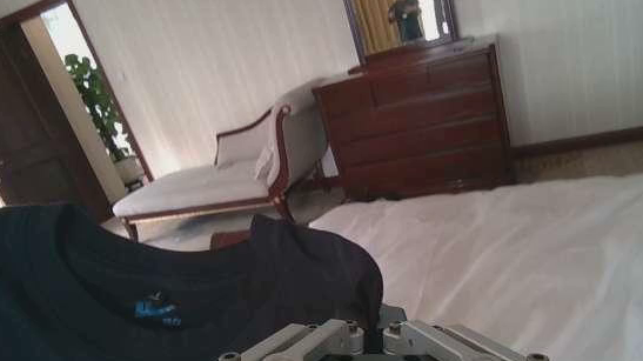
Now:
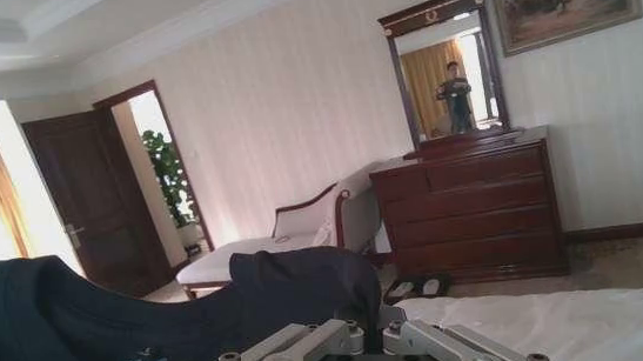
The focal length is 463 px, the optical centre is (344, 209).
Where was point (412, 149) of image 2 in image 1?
[357, 63]
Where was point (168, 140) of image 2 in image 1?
[94, 64]
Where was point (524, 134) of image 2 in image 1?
[473, 43]
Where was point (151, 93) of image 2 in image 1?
[65, 6]
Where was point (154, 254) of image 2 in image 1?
[90, 190]
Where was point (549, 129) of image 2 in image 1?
[498, 37]
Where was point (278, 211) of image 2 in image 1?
[218, 136]
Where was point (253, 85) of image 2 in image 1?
out of view
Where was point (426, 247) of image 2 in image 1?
[373, 166]
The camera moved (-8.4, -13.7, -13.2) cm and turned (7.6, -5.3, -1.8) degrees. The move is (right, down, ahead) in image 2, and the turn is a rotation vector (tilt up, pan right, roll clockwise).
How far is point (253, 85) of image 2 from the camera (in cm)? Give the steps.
Same point in image 1: out of view, so can't triangulate
Depth by eye ~ 388.3 cm
